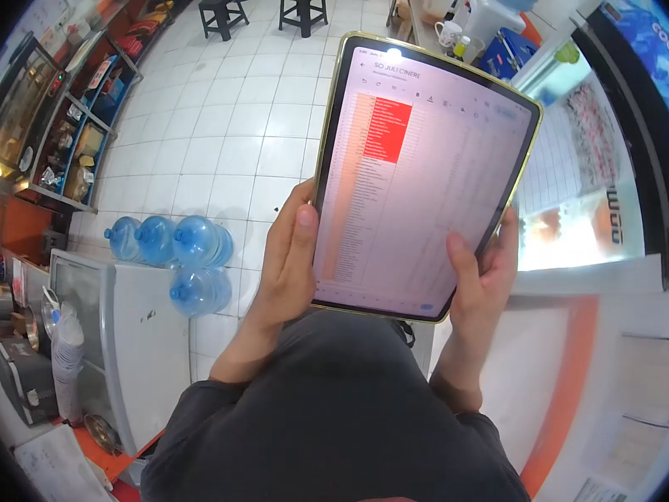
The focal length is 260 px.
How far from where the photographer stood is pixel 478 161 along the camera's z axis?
0.171 metres

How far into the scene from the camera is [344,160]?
184 millimetres

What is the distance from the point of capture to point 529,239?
1.491ft

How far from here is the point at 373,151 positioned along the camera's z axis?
0.178 meters

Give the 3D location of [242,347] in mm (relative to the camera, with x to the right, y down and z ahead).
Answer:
(-117, 120, 294)

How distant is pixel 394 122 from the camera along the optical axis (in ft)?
0.536

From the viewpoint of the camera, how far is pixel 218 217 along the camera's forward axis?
159.1 centimetres

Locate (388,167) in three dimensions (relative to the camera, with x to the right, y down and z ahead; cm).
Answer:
(4.0, -6.3, 18.4)

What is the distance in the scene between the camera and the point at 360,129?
0.553ft

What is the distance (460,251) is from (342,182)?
108 millimetres

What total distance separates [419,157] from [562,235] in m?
0.446

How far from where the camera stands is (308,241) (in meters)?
0.208

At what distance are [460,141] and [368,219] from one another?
0.099 m

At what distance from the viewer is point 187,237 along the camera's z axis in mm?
1143

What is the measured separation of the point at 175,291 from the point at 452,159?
124.0 centimetres

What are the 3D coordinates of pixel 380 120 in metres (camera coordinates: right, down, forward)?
(0.032, -0.092, 0.164)

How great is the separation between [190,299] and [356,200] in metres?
1.235
